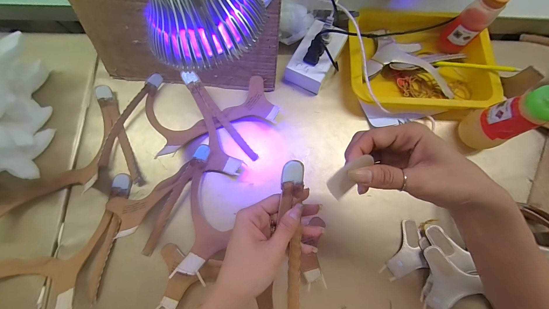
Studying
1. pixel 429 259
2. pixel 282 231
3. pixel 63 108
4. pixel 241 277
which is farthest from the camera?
pixel 63 108

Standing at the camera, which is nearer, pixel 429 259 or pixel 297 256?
pixel 297 256

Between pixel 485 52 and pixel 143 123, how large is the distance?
0.625 meters

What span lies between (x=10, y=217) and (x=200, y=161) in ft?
1.023

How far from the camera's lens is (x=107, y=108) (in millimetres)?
405

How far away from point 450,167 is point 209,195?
320 mm

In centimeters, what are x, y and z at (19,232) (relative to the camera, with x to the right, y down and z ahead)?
(-40.9, 12.5, 37.1)

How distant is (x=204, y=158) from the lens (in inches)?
14.94

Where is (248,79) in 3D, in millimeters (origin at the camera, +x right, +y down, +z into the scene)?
(-47, -136, 416)

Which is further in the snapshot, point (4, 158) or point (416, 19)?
point (416, 19)

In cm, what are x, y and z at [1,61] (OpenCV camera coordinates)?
(-39.8, -13.5, 33.7)

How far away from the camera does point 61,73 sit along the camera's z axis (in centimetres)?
43.9

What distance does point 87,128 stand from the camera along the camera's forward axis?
409 mm

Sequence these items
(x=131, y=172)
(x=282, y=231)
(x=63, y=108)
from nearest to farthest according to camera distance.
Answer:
(x=282, y=231), (x=131, y=172), (x=63, y=108)

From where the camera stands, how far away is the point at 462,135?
0.403 meters

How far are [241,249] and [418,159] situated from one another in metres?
0.182

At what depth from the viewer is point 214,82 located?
16.43 inches

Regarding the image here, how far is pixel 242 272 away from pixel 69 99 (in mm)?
460

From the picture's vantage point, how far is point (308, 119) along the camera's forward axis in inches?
16.64

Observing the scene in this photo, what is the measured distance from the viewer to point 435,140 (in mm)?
196

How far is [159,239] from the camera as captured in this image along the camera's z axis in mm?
363

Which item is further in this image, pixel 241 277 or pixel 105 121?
pixel 105 121

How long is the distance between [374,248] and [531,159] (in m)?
0.320
